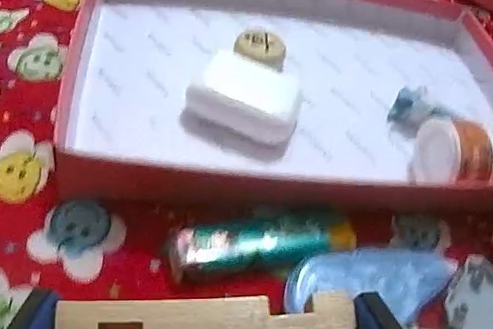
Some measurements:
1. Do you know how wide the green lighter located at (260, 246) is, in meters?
0.021 meters.
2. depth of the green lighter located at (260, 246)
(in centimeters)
18.6 centimeters.
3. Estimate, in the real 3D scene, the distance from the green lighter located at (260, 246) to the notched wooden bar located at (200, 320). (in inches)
3.2 inches.
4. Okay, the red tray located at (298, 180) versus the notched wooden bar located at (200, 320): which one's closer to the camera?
The notched wooden bar.
